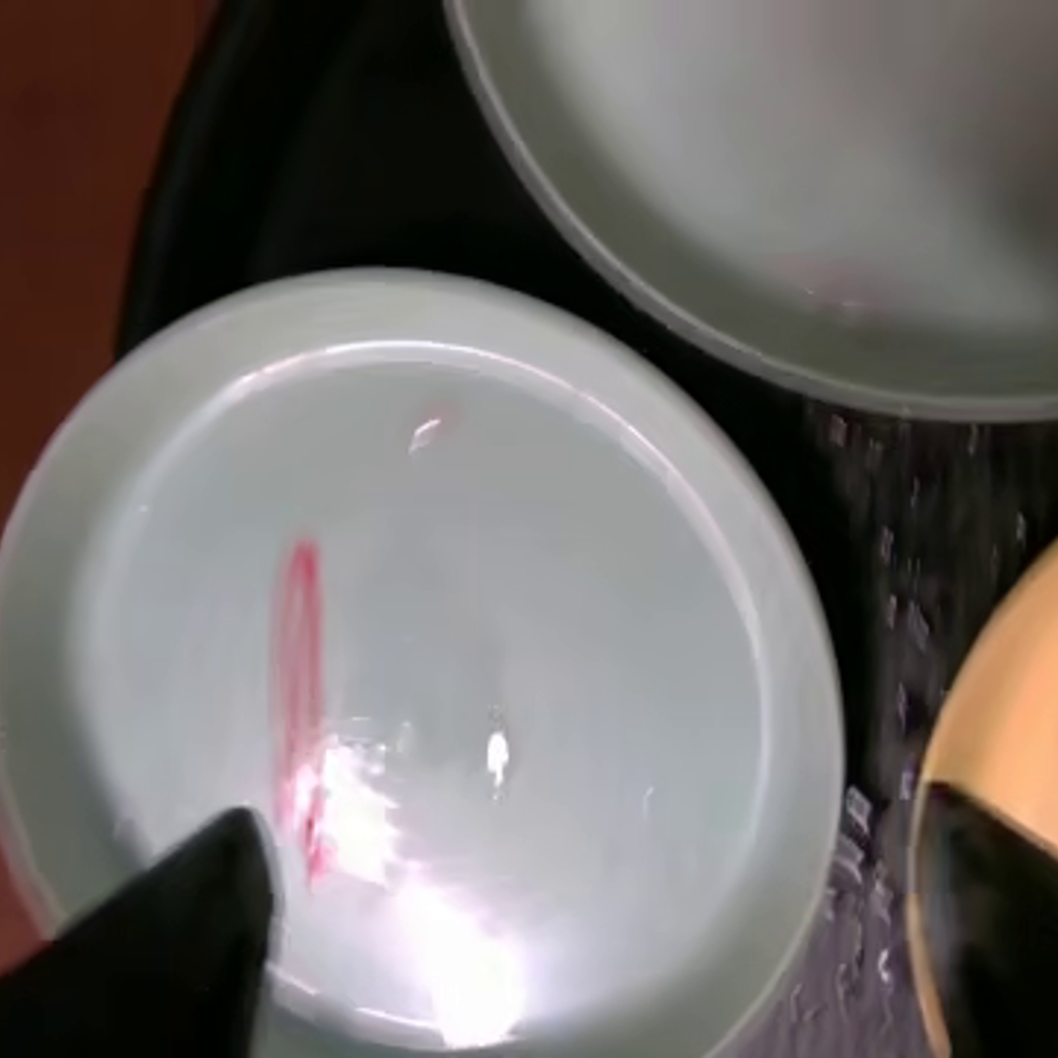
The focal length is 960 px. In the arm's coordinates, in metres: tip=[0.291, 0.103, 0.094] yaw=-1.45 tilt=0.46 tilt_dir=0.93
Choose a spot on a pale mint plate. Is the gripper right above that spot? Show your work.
Pale mint plate: pixel (401, 603)
Where the gripper would land: (740, 646)
Error right in the image ≈ -0.075 m
Error up in the image ≈ 0.003 m
Image right, in the arm's axes = (cos(yaw), sin(yaw)) = (cos(-1.45), sin(-1.45)) = (0.121, -0.993)
Image up, in the arm's axes = (-sin(yaw), cos(yaw)) = (0.993, 0.121)
Move = error right × image right + error up × image up = -0.075 × (0.121, -0.993) + 0.003 × (0.993, 0.121) = (-0.006, 0.075) m
Target = tip + move = (0.291, 0.103) + (-0.006, 0.075) = (0.285, 0.178) m
Distance to move = √((-0.006)² + 0.075²) = 0.075 m
Lined up (within 0.02 m)? 0.075 ≥ 0.02, so no
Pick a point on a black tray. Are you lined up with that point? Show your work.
Black tray: pixel (333, 166)
Where the gripper would land: (740, 646)
Error right in the image ≈ -0.092 m
Error up in the image ≈ 0.100 m
Image right, in the arm's axes = (cos(yaw), sin(yaw)) = (cos(-1.45), sin(-1.45)) = (0.121, -0.993)
Image up, in the arm's axes = (-sin(yaw), cos(yaw)) = (0.993, 0.121)
Move = error right × image right + error up × image up = -0.092 × (0.121, -0.993) + 0.100 × (0.993, 0.121) = (0.088, 0.103) m
Target = tip + move = (0.291, 0.103) + (0.088, 0.103) = (0.379, 0.206) m
Distance to move = √(0.088² + 0.103²) = 0.135 m
Lined up (within 0.02 m)? 0.135 ≥ 0.02, so no
